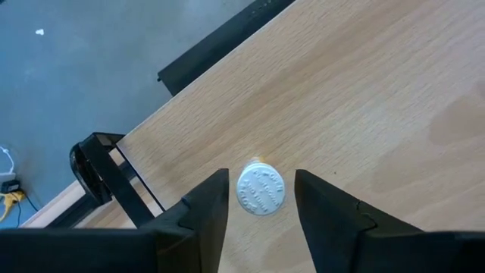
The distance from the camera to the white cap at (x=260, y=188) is 0.089 m.
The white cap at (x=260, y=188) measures 0.018 m across.
